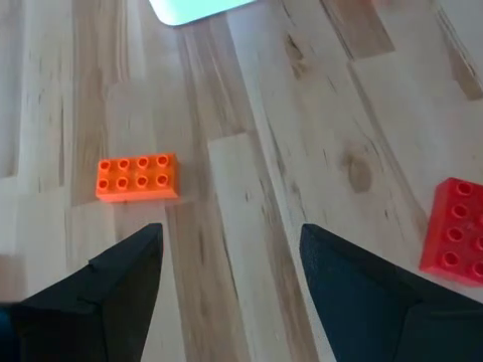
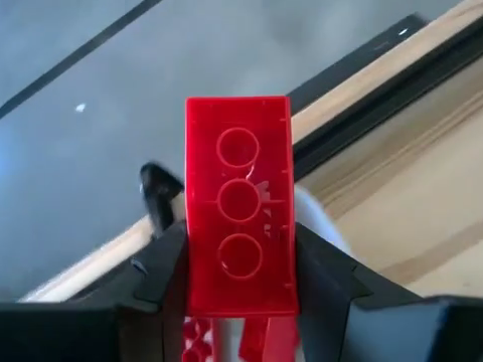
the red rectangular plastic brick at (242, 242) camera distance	9.4cm
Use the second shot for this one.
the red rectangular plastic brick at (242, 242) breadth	3.1cm
